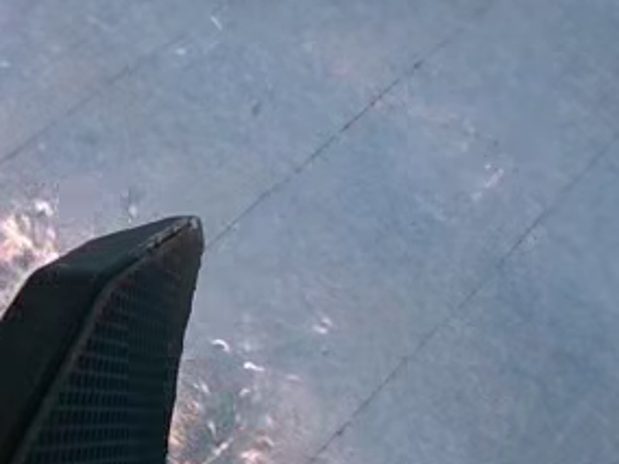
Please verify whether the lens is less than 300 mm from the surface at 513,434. yes
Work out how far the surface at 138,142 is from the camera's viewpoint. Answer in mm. 162
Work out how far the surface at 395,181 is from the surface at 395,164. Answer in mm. 4
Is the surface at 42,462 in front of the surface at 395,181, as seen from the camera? yes
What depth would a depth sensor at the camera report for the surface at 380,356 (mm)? 147
